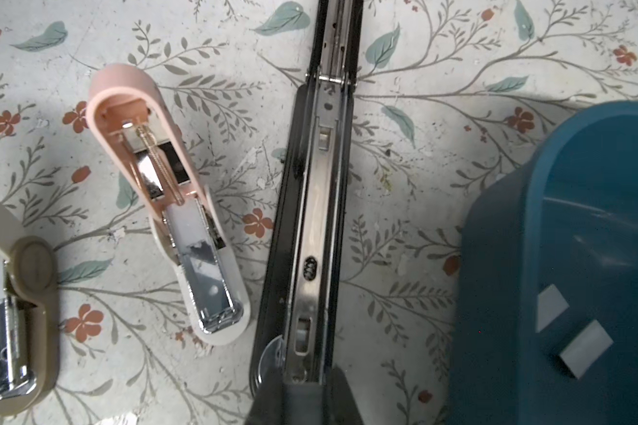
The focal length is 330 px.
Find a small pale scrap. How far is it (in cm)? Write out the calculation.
Location: (591, 343)
Edges: (568, 367), (603, 329)
Size in pixels = √((603 - 568)² + (367 - 329)²) = 52 px
Actual size ≈ 2.6 cm
Depth = focal length × actual size / size in pixels = 330 × 2.6 / 52 = 16.5 cm
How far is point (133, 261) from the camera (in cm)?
15.7
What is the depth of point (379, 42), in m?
0.195
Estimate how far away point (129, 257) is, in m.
0.157
